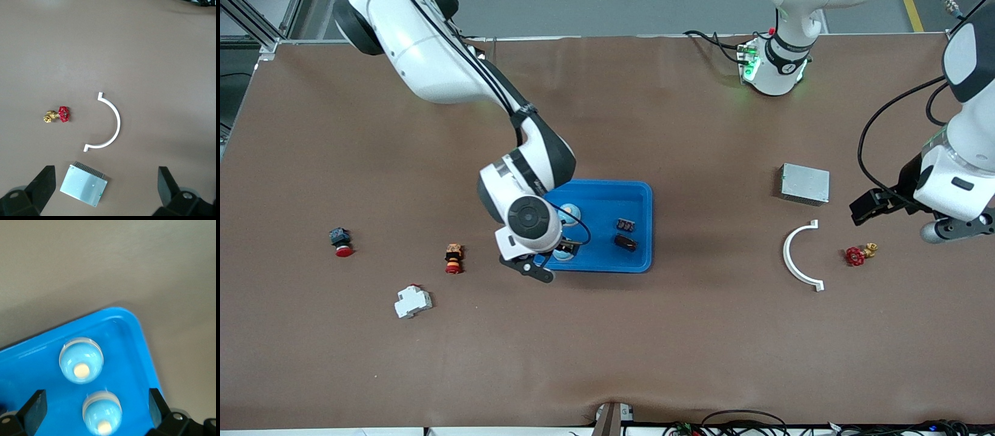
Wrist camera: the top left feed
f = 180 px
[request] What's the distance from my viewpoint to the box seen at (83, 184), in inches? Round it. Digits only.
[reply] 22
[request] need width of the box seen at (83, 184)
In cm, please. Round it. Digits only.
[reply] 13
